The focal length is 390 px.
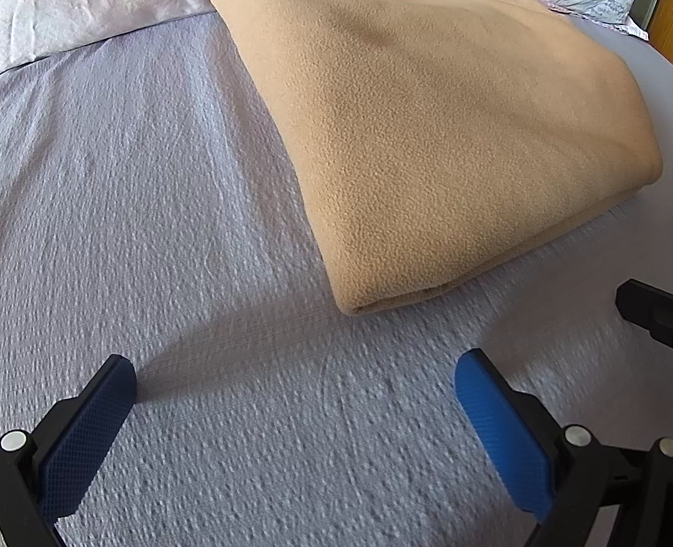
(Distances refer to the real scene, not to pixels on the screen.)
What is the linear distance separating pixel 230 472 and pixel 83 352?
6.3 centimetres

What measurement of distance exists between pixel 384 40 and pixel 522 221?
0.09 metres

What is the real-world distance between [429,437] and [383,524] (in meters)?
0.03

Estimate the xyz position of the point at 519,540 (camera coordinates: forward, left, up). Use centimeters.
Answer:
(8.9, -5.9, -8.3)

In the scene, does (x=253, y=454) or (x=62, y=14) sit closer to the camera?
(x=253, y=454)

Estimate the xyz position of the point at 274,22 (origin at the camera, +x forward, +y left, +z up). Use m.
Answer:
(0.135, 0.024, 0.105)

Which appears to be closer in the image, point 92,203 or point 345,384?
point 345,384

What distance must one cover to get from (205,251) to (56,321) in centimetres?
6.2

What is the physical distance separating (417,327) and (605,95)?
158 mm

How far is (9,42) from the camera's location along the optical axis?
7.18 inches

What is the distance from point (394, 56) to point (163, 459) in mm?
158

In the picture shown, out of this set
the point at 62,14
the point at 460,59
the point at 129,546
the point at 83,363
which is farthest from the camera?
the point at 62,14

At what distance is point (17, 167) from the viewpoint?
151 mm

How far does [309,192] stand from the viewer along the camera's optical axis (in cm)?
11.5

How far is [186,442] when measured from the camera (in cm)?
9.9

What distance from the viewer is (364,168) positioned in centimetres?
11.0

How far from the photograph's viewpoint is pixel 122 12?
21.7 centimetres

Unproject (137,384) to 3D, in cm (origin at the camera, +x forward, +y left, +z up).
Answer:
(10.4, 6.0, -3.5)

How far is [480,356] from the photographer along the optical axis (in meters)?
0.10

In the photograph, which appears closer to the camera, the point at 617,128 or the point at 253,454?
the point at 253,454

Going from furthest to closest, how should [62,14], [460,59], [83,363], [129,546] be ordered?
[62,14] > [460,59] > [83,363] > [129,546]

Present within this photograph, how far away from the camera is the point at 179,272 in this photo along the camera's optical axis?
0.13m

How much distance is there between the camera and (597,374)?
119 millimetres
